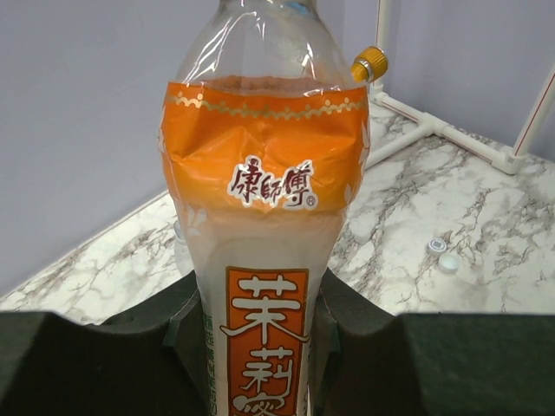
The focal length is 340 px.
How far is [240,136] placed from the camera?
7.4 cm

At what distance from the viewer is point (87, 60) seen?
542mm

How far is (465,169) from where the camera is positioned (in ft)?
2.319

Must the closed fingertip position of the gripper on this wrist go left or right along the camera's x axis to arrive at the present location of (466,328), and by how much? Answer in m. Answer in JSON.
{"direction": "right", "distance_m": 0.025}

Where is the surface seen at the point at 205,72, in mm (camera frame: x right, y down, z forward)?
(-17, -32, 78)

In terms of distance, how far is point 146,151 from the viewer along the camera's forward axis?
69.0 centimetres

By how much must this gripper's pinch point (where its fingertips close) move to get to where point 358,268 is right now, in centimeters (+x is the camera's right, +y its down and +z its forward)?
(13.9, 7.6, 42.6)

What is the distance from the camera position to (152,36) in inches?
23.39

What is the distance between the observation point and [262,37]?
77 mm

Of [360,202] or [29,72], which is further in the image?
[360,202]

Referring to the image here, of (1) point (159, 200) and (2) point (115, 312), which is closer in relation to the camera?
(2) point (115, 312)

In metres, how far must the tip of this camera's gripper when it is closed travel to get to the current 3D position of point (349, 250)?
0.472

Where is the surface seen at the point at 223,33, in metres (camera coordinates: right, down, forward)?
(-0.013, -0.042, 0.079)

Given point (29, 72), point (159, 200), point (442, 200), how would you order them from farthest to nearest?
point (159, 200), point (442, 200), point (29, 72)

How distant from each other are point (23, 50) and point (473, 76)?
85.5 centimetres

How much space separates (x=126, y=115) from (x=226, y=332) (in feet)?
2.127

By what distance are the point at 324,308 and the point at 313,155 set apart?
3.7 centimetres

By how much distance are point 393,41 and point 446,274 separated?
2.009ft

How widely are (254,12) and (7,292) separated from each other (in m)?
0.762

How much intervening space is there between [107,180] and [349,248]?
0.481m

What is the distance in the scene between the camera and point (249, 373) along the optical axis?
3.63 inches

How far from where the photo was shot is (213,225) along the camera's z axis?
0.076 meters

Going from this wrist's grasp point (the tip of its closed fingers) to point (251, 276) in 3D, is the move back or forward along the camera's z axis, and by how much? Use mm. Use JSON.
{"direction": "back", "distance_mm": 68}

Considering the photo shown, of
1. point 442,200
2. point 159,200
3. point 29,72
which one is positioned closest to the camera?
point 29,72

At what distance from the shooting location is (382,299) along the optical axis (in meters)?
0.533

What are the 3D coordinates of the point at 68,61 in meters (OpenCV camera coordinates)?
(-0.331, -0.236, 0.525)

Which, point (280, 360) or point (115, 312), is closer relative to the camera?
point (280, 360)
